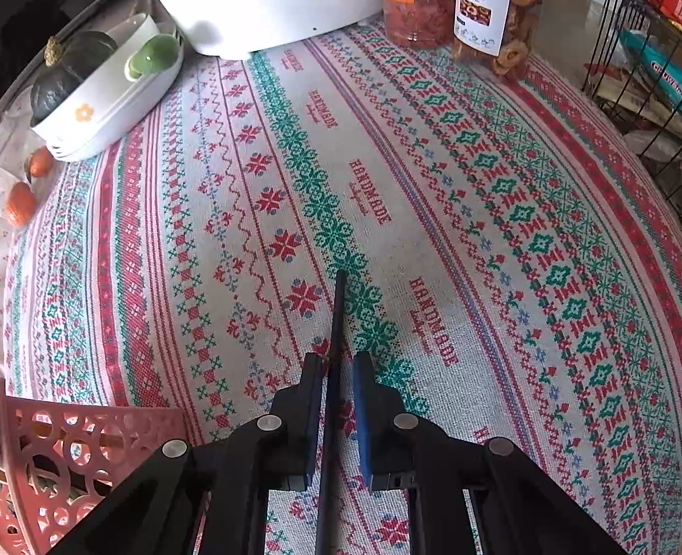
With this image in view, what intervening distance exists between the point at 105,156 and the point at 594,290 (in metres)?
0.373

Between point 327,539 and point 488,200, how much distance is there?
17.9 cm

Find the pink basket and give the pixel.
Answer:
(74, 447)

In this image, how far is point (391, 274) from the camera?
5.41 inches

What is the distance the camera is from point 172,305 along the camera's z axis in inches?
5.87

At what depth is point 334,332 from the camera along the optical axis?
13.2 cm

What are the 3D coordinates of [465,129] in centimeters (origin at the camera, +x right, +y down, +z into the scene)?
(7.3, -8.7, 15.7)

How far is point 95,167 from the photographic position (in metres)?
0.206

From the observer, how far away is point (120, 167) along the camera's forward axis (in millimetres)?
194

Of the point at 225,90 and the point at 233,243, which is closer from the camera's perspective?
the point at 233,243

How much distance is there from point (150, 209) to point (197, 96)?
0.360ft

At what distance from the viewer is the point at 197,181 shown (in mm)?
174

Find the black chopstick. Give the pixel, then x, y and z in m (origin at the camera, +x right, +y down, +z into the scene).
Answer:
(334, 315), at (-0.003, 0.017, 0.135)

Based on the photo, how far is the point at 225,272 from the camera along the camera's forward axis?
0.495ft

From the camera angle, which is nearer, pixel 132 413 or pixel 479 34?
pixel 132 413

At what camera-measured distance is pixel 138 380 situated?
0.138m

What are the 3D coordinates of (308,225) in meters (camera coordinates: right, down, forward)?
(-0.016, -0.026, 0.151)

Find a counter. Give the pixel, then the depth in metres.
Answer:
(499, 225), 0.136 metres

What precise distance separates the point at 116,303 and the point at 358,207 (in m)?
0.156

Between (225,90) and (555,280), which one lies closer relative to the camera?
(555,280)
